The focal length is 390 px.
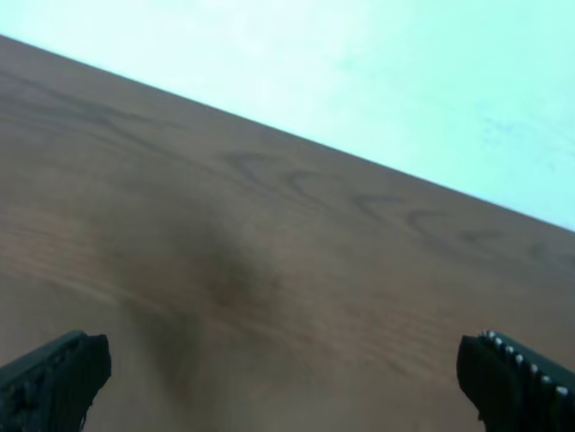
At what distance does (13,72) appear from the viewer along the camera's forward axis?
1.767 feet

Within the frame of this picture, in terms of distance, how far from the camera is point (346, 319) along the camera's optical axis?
47.6 centimetres

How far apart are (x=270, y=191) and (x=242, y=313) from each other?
19.2 cm

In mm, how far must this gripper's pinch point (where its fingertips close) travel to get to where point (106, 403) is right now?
326

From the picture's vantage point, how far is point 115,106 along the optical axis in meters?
0.563

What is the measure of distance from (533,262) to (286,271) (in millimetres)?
456

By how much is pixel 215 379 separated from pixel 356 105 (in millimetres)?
429

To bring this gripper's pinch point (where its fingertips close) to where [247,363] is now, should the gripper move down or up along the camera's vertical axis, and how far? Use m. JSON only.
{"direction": "down", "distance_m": 0.120}

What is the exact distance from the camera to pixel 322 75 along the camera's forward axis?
561 millimetres

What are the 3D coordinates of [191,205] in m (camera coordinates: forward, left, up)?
(0.502, 0.124, 0.013)

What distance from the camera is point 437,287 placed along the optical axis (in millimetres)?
555

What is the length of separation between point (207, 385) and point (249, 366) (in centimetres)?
4.7

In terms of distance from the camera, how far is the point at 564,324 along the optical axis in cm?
59.4

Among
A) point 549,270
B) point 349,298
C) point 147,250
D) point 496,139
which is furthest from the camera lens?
point 549,270

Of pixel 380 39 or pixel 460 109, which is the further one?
pixel 460 109

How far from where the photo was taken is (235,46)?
1.774ft

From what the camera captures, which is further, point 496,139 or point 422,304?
point 496,139

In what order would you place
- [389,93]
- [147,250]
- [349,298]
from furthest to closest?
[389,93]
[349,298]
[147,250]

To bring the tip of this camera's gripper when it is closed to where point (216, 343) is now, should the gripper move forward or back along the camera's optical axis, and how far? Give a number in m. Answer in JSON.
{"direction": "forward", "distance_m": 0.313}

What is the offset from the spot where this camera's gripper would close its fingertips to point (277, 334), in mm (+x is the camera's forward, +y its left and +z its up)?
(341, 10, -99)

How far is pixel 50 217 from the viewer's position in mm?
432

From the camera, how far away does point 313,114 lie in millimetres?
613

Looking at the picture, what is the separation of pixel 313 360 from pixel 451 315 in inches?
8.77

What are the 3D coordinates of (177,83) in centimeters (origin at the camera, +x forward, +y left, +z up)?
(59.3, 16.7, 20.2)

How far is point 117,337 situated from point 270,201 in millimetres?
262

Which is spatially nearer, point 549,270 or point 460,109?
point 460,109

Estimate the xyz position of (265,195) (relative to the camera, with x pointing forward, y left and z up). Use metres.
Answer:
(0.554, 0.031, 0.030)
